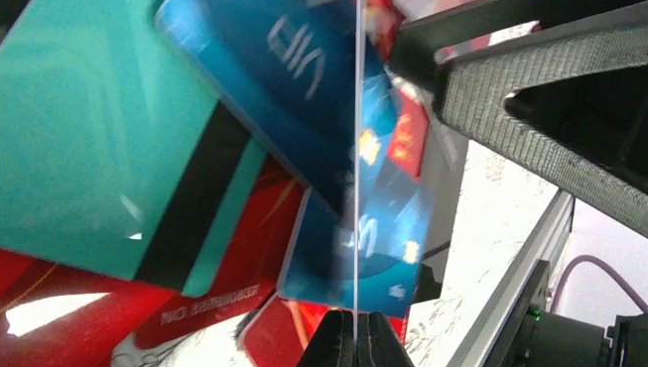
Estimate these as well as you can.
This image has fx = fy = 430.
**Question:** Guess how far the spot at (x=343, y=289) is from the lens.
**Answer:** 0.137 m

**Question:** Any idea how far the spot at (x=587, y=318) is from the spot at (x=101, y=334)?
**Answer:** 0.734 m

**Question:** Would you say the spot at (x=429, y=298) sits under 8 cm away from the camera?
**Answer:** nope

